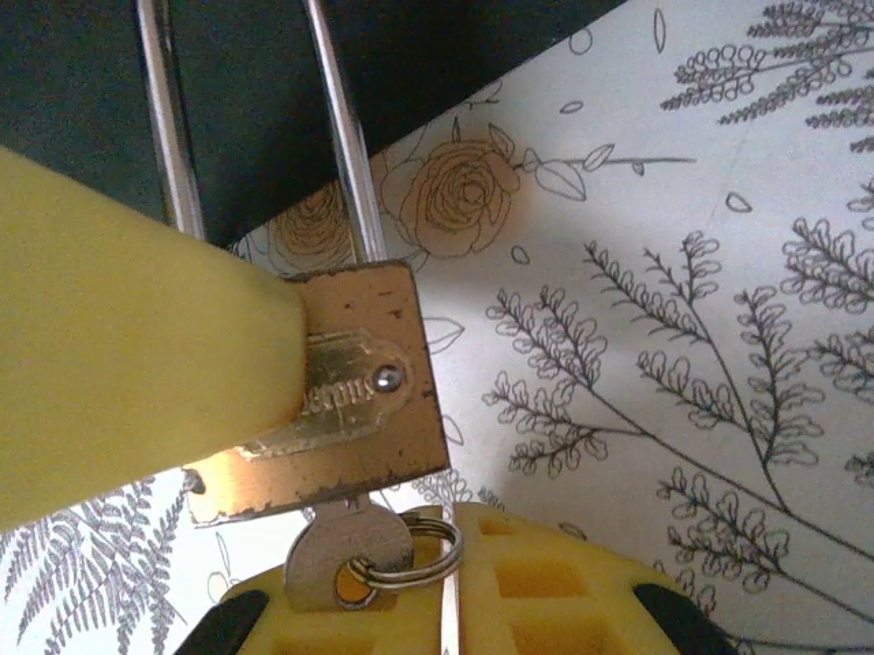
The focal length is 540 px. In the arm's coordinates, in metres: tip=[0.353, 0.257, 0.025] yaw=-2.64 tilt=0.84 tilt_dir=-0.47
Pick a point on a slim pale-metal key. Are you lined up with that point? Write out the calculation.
Slim pale-metal key: at (335, 560)
Where the gripper would land if lowered straight down: (473, 523)
Error right in the picture ≈ 0.005 m (as if seen from straight overhead; perspective puts the point's pixel left of the landing spot)
Error up in the picture ≈ 0.001 m
Picture right, in the arm's axes = (cos(yaw), sin(yaw)) = (cos(-2.64), sin(-2.64)) = (-0.877, -0.481)
Picture up, in the arm's axes = (-sin(yaw), cos(yaw)) = (0.481, -0.877)
Move = error right × picture right + error up × picture up = 0.005 × (-0.877, -0.481) + 0.001 × (0.481, -0.877) = (-0.004, -0.003) m
New position = tip + move = (0.353, 0.257) + (-0.004, -0.003) = (0.349, 0.254) m
Distance to move = √((-0.004)² + (-0.003)²) = 0.005 m
Lined up (within 0.02 m)? 0.005 < 0.02, so yes
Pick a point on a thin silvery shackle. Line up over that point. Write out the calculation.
Thin silvery shackle: at (348, 152)
Where the gripper would land if lowered straight down: (473, 523)
Error right in the picture ≈ 0.012 m (as if seen from straight overhead; perspective puts the point's pixel left of the landing spot)
Error up in the picture ≈ 0.049 m
Picture right, in the arm's axes = (cos(yaw), sin(yaw)) = (cos(-2.64), sin(-2.64)) = (-0.877, -0.481)
Picture up, in the arm's axes = (-sin(yaw), cos(yaw)) = (0.481, -0.877)
Move = error right × picture right + error up × picture up = 0.012 × (-0.877, -0.481) + 0.049 × (0.481, -0.877) = (0.013, -0.049) m
New position = tip + move = (0.353, 0.257) + (0.013, -0.049) = (0.366, 0.208) m
Distance to move = √(0.013² + (-0.049)²) = 0.051 m
Lined up before moving (within 0.02 m)? 0.051 ≥ 0.02, so no
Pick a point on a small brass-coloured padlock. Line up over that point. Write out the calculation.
Small brass-coloured padlock: at (389, 437)
Where the gripper would land if lowered straight down: (473, 523)
Error right in the picture ≈ 0.015 m (as if seen from straight overhead; perspective puts the point's pixel left of the landing spot)
Error up in the picture ≈ 0.016 m
Picture right, in the arm's axes = (cos(yaw), sin(yaw)) = (cos(-2.64), sin(-2.64)) = (-0.877, -0.481)
Picture up, in the arm's axes = (-sin(yaw), cos(yaw)) = (0.481, -0.877)
Move = error right × picture right + error up × picture up = 0.015 × (-0.877, -0.481) + 0.016 × (0.481, -0.877) = (-0.005, -0.021) m
New position = tip + move = (0.353, 0.257) + (-0.005, -0.021) = (0.348, 0.236) m
Distance to move = √((-0.005)² + (-0.021)²) = 0.022 m
Lined up before moving (within 0.02 m)? 0.022 ≥ 0.02, so no
